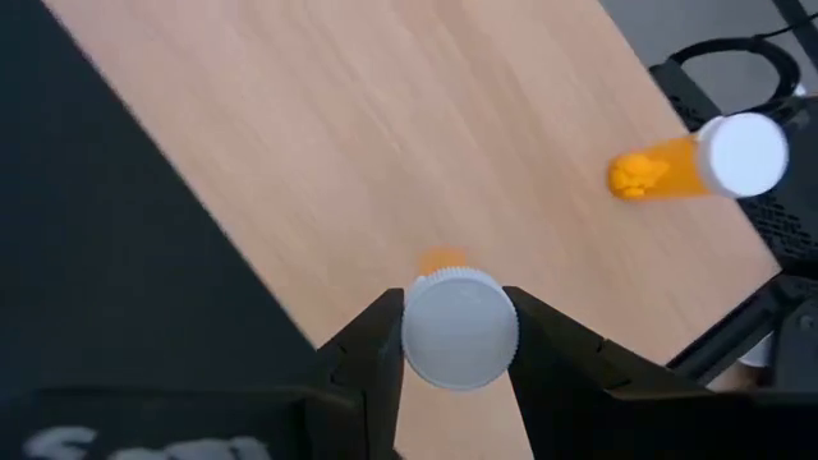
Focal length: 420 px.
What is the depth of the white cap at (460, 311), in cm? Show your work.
Physical size ≈ 2.6 cm
Edge pixels: (460, 268), (460, 389)
Size in the image = 389 - 268 = 121 px
Depth = focal length · physical size / size in the image = 420 · 2.6 / 121 = 9.0 cm
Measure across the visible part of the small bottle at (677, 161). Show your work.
Physical size ≈ 6.4 cm
Edge pixels: (608, 169), (787, 151)
Size in the image = √((787 - 608)² + (169 - 151)²) = 180 px
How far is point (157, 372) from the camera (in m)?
0.214
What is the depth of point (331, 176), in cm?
17.6
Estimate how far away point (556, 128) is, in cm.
18.5
